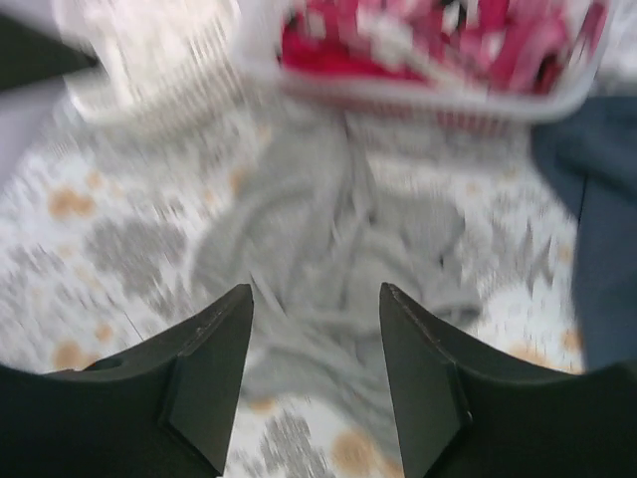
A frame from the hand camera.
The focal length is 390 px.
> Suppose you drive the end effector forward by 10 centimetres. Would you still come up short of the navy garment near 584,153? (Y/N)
Y
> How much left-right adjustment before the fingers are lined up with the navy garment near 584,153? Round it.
Right: 26 centimetres
